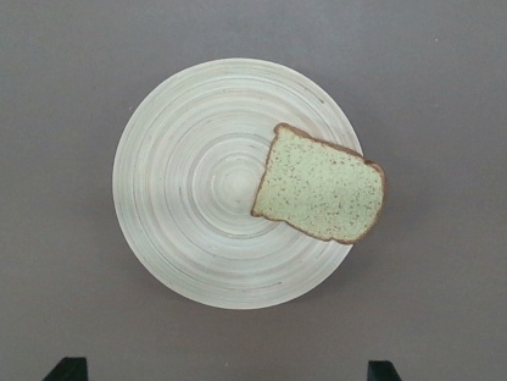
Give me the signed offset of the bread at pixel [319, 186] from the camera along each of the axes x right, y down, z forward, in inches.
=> 2.7, -0.2, 21.3
